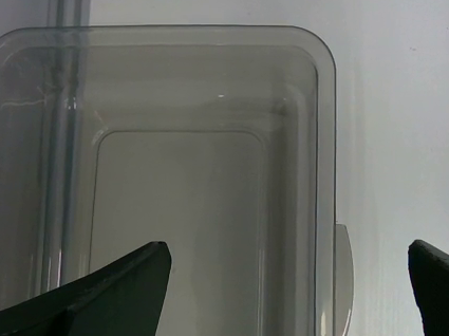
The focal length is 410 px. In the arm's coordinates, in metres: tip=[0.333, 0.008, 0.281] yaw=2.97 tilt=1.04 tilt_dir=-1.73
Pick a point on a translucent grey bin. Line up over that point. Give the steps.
Translucent grey bin: at (113, 138)
Spot straight below the gripper: (297, 261)
Offset right in the image ≈ -0.192 m
Offset up in the image ≈ 0.128 m
Image right, in the arm's axes = (cos(yaw), sin(yaw)) = (cos(2.97), sin(2.97)) = (-0.985, 0.171)
Image up, in the arm's axes = (-sin(yaw), cos(yaw)) = (-0.171, -0.985)
Move = offset right · image right + offset up · image up = -0.192 · (-0.985, 0.171) + 0.128 · (-0.171, -0.985) = (0.167, -0.159) m
New position = tip + move = (0.333, 0.008) + (0.167, -0.159) = (0.500, -0.151) m
Distance to move = √(0.167² + (-0.159)²) = 0.231 m
Lined up to begin with (within 0.02 m)? 0.231 ≥ 0.02, so no
